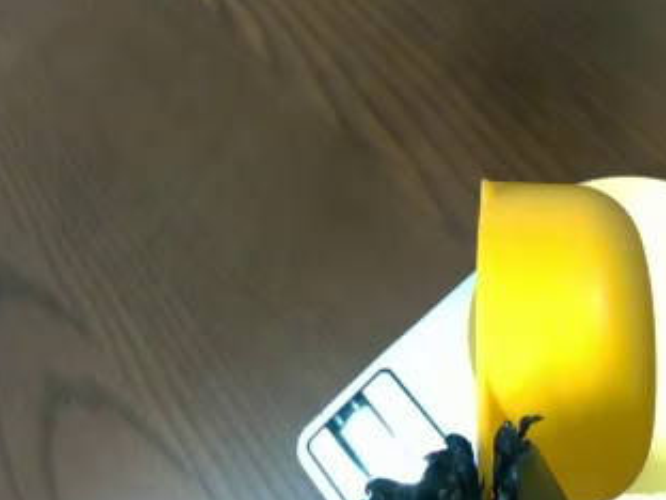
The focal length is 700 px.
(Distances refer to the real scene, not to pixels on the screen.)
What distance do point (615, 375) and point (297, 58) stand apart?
36.8 cm

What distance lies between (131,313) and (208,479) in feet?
0.353

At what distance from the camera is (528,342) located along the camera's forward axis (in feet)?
0.353

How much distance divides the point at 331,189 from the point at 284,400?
119mm

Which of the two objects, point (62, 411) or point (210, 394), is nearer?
point (210, 394)

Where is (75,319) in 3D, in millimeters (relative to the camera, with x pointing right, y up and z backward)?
(-143, -40, -429)

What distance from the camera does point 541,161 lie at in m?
0.360

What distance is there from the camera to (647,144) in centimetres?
34.2

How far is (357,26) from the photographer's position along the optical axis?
434 millimetres

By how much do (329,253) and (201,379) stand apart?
0.095 m

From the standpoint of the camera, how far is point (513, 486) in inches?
3.10

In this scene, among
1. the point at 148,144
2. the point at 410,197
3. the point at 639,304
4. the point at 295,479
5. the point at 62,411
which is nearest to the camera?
the point at 639,304

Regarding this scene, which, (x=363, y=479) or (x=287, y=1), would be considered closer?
(x=363, y=479)

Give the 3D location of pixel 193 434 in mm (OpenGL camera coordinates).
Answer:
(-70, -96, -378)

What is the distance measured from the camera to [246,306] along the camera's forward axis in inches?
15.48

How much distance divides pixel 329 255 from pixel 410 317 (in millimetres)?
59

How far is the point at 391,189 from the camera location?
386mm

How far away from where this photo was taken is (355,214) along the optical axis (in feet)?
1.276

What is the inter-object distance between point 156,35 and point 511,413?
1.442 feet

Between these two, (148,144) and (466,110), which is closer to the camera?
(466,110)

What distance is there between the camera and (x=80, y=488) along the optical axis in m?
0.391

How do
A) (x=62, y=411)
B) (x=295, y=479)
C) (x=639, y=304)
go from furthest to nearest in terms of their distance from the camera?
(x=62, y=411) → (x=295, y=479) → (x=639, y=304)

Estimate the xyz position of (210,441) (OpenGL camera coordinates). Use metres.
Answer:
(-0.061, -0.098, -0.373)
